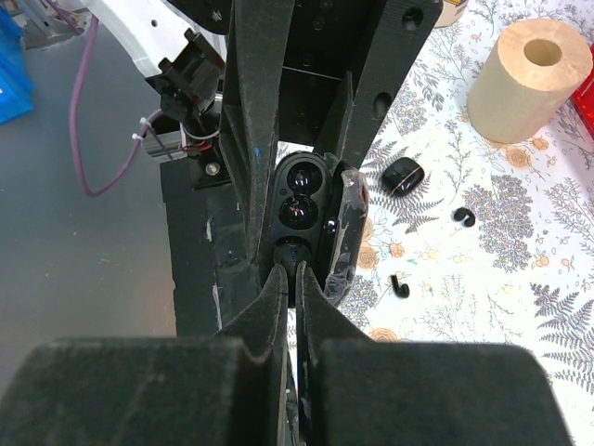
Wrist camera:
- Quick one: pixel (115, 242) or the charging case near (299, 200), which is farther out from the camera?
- pixel (115, 242)
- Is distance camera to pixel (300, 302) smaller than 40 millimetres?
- no
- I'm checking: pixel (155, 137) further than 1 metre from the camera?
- no
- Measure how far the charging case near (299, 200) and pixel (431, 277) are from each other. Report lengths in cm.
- 33.6 centimetres
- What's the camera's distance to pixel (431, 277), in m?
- 0.443 metres
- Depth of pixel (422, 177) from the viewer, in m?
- 0.472 metres
